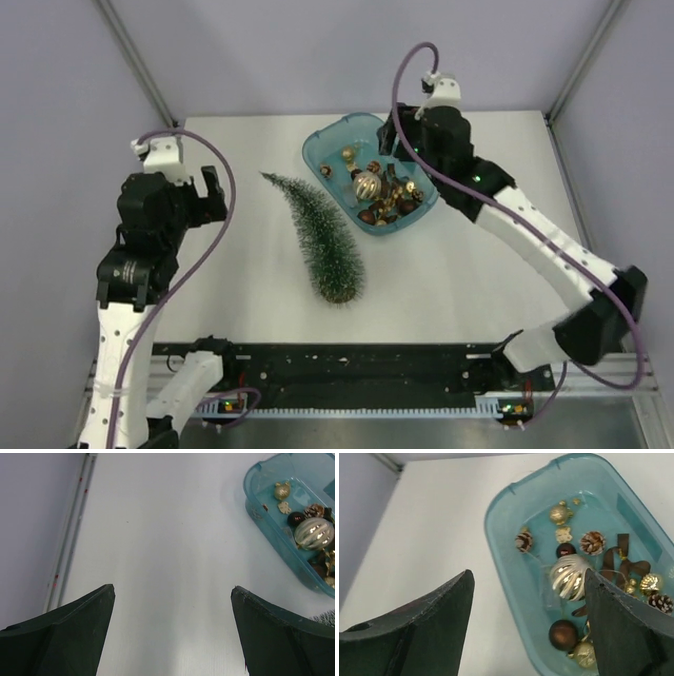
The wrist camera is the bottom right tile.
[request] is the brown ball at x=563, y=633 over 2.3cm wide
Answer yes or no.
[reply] Yes.
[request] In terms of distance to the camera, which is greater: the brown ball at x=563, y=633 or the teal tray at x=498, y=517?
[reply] teal tray
